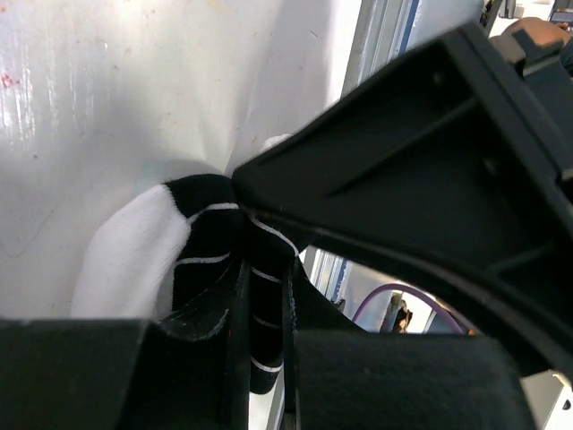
- In three-dimensional space, how far apart are the spot at <496, 109> and the spot at <70, 201>?
A. 27 mm B. 201 mm C. 103 mm D. 53 mm
- C. 103 mm
- Depth-wise, the spot at <32, 44> or the spot at <304, 265>: which comes first?
A. the spot at <32, 44> B. the spot at <304, 265>
- A. the spot at <32, 44>
- How far apart are the spot at <266, 82> and the spot at <32, 44> in real space, point to point?
A. 78 mm B. 142 mm
- A. 78 mm
- quick check: the spot at <70, 201> or the spot at <266, 82> closer to cam?
A. the spot at <70, 201> B. the spot at <266, 82>
- A. the spot at <70, 201>
- Between the spot at <499, 303> and the spot at <201, 165>, how much farther out is the latter?
A. 66 mm B. 33 mm
- B. 33 mm
- distance camera the spot at <496, 109>
A. 131 mm B. 83 mm C. 207 mm
- B. 83 mm
- Calculate the distance from the spot at <201, 165> to the spot at <304, 265>.
A. 67 mm B. 137 mm C. 96 mm
- B. 137 mm
